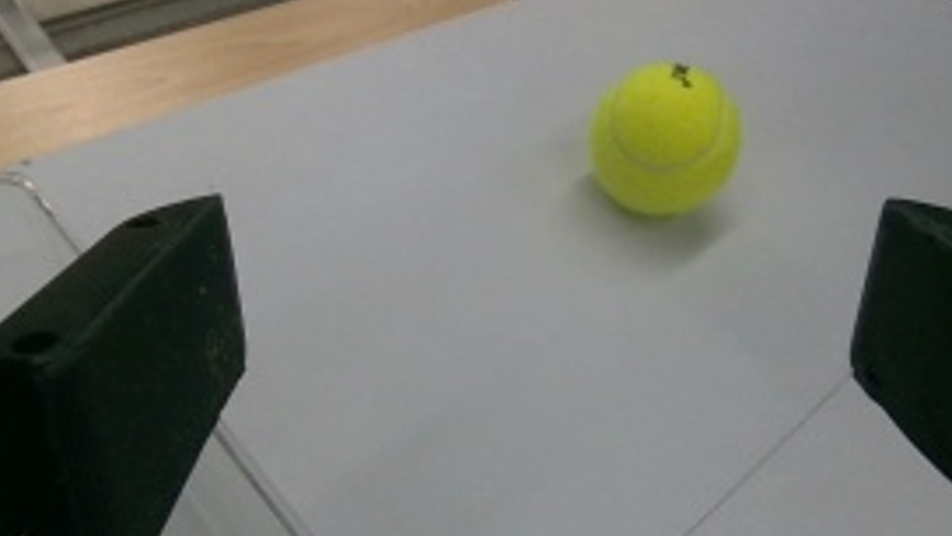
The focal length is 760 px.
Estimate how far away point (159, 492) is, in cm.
8.0
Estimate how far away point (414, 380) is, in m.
0.275
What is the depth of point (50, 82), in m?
0.410
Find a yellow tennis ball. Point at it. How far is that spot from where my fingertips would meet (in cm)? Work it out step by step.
Where the fingertips would meet: at (533, 271), depth ≈ 10.8 cm
Yellow tennis ball: at (666, 124), depth ≈ 31.0 cm
Ahead = object depth - fingertip depth = 31.0 - 10.8 = 20.2 cm
Right of the fingertips ≈ 6.3 cm
Down from the fingertips ≈ -6.9 cm
Total distance = √(ahead² + right² + down²) = √(20.2² + 6.3² + (-6.9)²) = 22.3 cm
